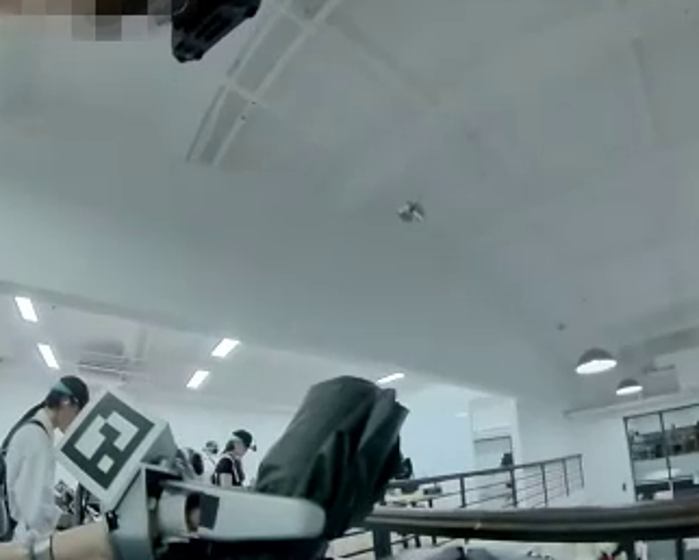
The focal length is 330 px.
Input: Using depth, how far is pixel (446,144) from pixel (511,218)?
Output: 1.15 m.
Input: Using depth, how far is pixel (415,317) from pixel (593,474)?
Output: 5.42 m.
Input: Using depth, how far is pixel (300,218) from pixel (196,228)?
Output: 0.92 m.
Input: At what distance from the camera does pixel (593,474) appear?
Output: 4.52 m.
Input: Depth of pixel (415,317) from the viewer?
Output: 3.66 m.
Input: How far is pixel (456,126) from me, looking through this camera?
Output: 2.63 m.
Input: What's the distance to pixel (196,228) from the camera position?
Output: 2.71 m.
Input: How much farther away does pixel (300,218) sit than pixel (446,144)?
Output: 0.46 m.
